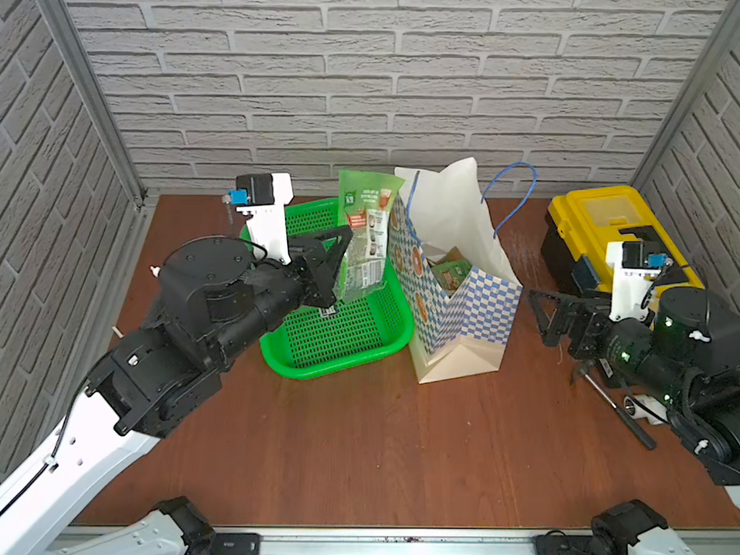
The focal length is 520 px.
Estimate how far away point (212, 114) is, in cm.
110.2
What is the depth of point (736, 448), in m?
0.442
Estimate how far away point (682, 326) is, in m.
0.477
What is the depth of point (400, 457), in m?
0.856
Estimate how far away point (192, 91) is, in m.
1.056
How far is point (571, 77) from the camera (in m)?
1.029
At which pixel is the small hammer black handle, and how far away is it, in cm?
(583, 367), 94.5 cm
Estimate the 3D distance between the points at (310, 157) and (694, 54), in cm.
79.1
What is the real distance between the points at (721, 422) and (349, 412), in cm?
57.8
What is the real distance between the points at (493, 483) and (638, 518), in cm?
22.0
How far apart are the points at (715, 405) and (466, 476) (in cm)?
44.9
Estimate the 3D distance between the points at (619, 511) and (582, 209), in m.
0.512
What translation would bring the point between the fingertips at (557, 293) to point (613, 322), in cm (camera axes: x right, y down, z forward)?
2.4, 2.4, -10.2
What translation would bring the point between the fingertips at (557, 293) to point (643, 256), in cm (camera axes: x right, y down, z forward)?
4.6, -5.1, -12.3
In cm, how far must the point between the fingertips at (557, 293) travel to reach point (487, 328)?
18.4
